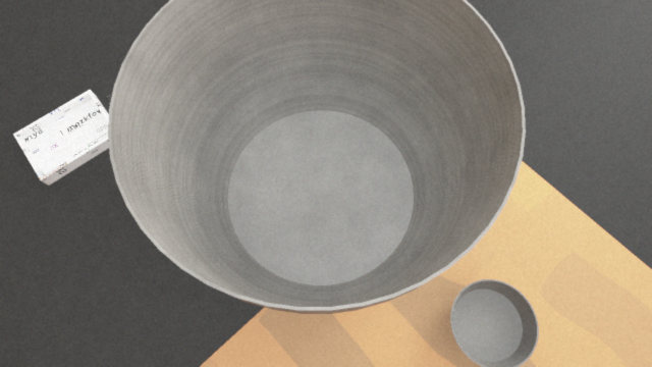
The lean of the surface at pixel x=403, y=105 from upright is 19 deg.
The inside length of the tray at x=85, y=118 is 65 mm.
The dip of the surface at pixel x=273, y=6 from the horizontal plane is 85 deg.
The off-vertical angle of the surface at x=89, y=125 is 90 deg.
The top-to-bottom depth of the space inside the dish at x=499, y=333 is 14 mm.
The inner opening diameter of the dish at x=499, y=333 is 57 mm.
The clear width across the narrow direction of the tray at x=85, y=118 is 48 mm.
